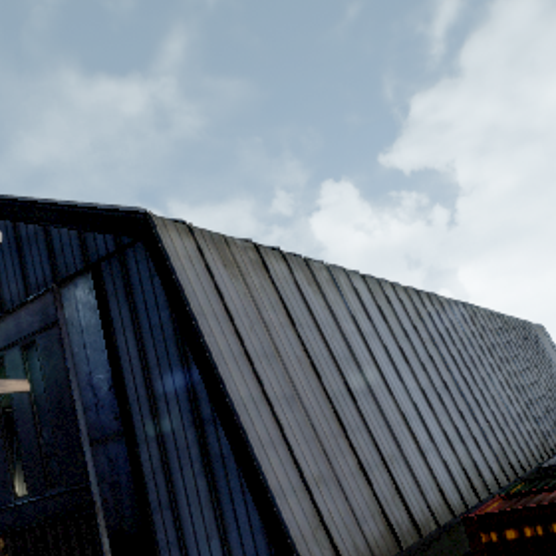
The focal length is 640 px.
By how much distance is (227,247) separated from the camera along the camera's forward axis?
1780 cm

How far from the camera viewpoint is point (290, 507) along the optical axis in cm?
1304

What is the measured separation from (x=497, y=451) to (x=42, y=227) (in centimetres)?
1978

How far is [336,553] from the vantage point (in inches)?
521

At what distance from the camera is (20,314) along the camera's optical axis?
1819cm

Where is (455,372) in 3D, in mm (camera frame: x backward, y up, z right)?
(-27759, -4345, 7893)

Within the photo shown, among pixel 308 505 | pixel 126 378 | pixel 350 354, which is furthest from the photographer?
pixel 350 354

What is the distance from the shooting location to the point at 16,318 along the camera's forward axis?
1827 centimetres

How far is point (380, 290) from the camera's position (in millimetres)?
25916

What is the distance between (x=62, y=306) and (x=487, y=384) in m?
21.4

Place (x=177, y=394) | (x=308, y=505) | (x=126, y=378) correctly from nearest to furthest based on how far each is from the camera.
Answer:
(x=308, y=505), (x=177, y=394), (x=126, y=378)

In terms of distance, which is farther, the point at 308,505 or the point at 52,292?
the point at 52,292

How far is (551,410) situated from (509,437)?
12298mm

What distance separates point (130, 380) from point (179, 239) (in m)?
3.73

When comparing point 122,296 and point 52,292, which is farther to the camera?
point 52,292

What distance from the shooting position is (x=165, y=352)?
15.3 m

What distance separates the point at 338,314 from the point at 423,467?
5.69 meters

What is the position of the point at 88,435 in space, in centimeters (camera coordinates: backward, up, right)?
(-1638, -426, -501)

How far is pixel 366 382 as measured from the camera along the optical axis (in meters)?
19.7

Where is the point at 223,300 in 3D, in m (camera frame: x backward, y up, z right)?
(-15.81, -0.68, -1.34)

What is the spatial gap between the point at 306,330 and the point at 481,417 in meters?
12.5

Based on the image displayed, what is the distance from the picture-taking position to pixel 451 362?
92.3 ft

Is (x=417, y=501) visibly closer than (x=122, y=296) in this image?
No
